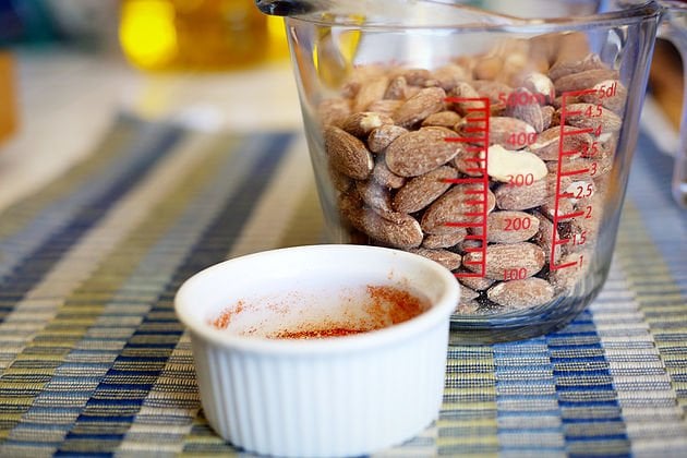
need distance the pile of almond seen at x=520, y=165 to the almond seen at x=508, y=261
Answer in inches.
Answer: around 1.1 inches
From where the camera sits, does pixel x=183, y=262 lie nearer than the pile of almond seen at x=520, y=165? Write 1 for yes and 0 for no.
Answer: 0
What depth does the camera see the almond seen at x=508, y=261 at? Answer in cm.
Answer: around 35.7 centimeters
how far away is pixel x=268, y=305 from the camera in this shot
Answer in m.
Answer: around 0.359 meters
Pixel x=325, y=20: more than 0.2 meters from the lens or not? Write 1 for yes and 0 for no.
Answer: 1
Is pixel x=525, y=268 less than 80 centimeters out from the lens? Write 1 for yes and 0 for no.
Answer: 1
